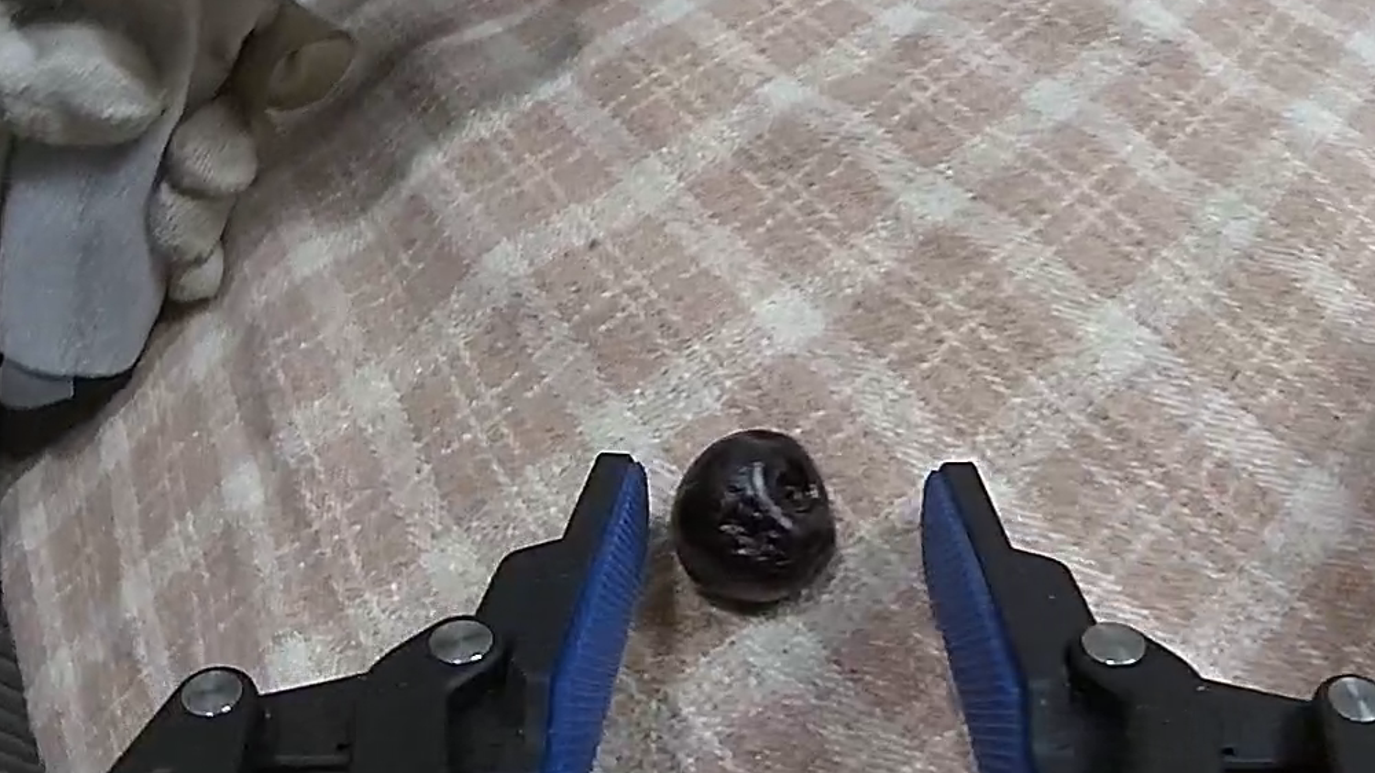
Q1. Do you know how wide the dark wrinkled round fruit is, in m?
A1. 0.024

